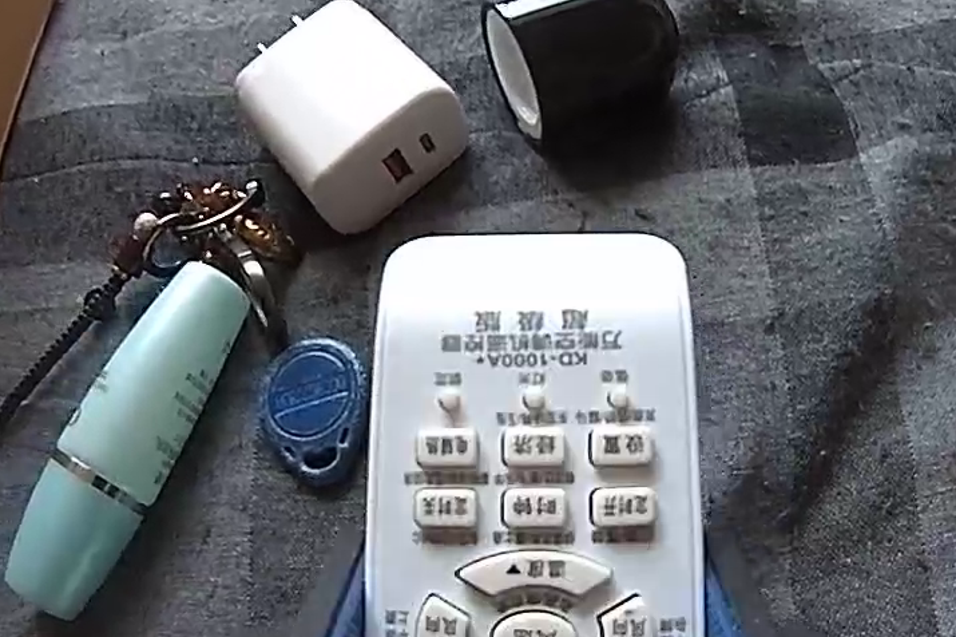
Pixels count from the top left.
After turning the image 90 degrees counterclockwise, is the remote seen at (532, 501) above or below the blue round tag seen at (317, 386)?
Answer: Above.
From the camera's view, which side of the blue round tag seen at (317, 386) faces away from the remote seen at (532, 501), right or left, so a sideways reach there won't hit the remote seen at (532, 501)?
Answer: Left.
